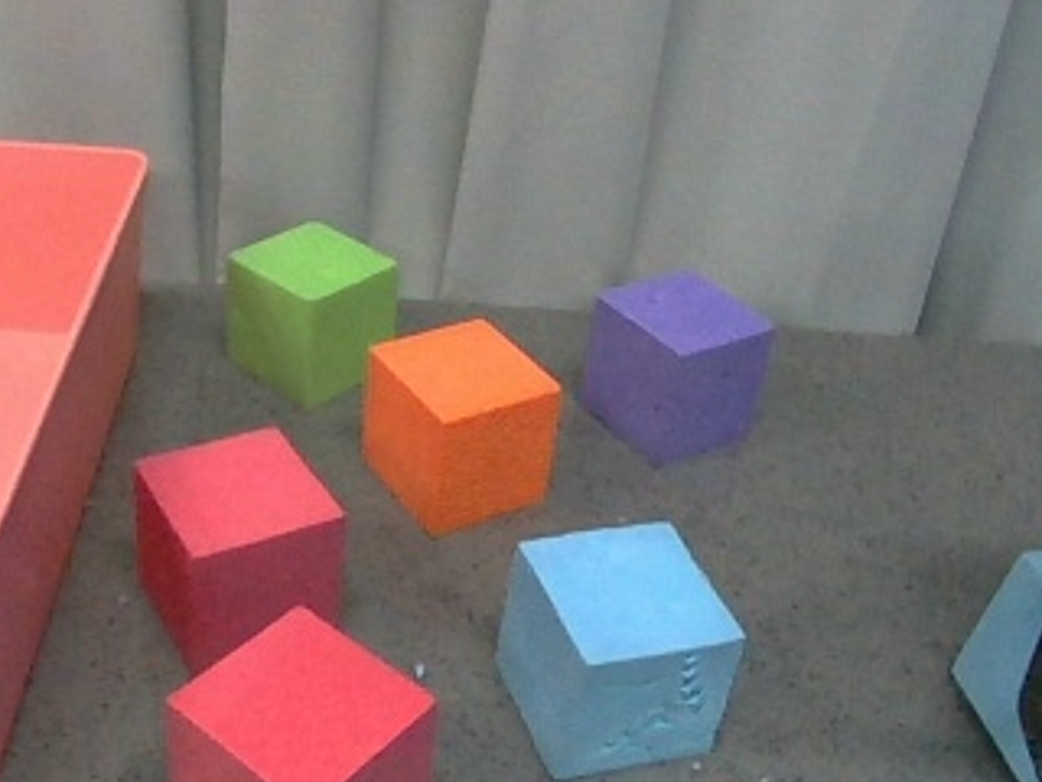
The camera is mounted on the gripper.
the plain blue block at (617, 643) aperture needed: 8.8 cm.
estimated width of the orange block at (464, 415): 8.3 cm.
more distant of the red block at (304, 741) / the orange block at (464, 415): The orange block.
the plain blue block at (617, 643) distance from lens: 42.0 cm.
